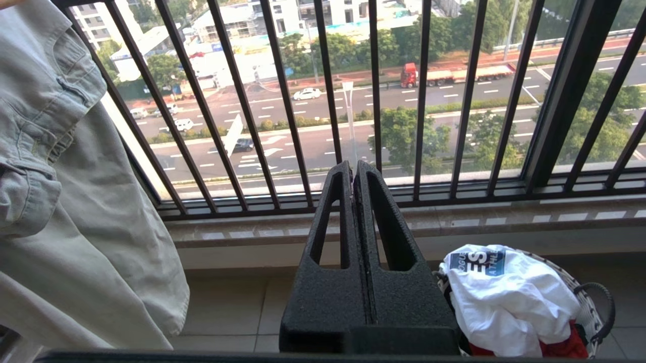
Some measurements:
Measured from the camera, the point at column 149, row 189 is 130 cm away.
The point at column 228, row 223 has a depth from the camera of 132 cm.
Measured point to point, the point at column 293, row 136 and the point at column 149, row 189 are 66 cm apart.
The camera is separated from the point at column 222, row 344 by 117 cm.
